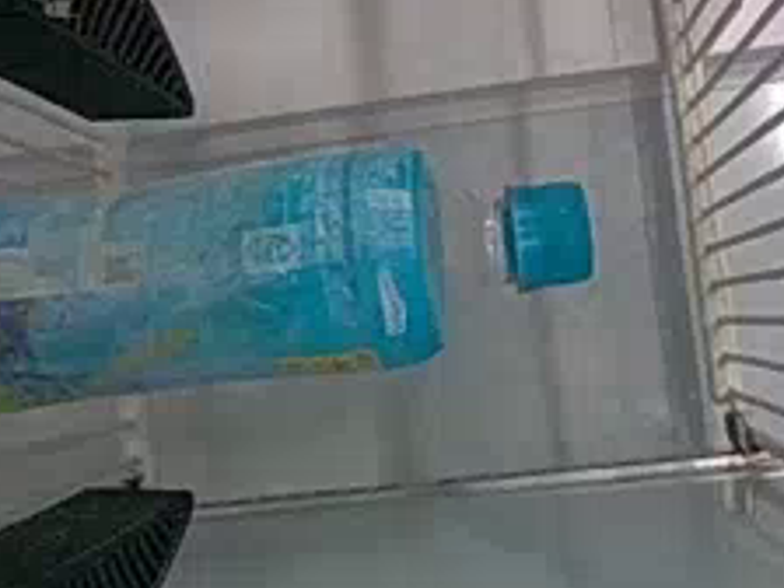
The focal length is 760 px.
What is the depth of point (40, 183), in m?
0.358
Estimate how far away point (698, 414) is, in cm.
36.6
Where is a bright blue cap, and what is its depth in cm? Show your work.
Position in the image: (551, 236)
Edges: (547, 183), (547, 285)
Span in the image = 285 - 183 = 102 px
True span ≈ 2.8 cm
Distance = focal length * true span / span in the image = 760 * 2.8 / 102 = 20.9 cm
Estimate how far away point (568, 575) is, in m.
0.219
